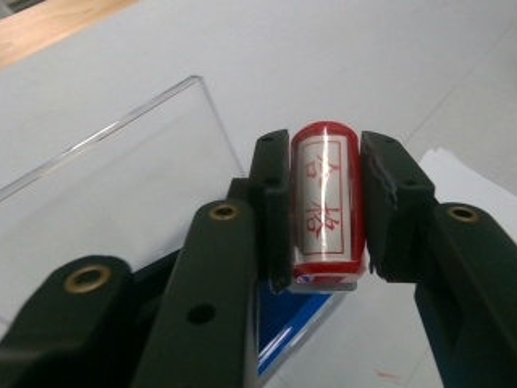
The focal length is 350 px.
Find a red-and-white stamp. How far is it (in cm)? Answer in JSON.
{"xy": [327, 201], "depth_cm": 10.2}
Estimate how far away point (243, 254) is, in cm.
6.7
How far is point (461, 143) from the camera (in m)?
0.282
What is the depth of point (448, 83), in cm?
31.7
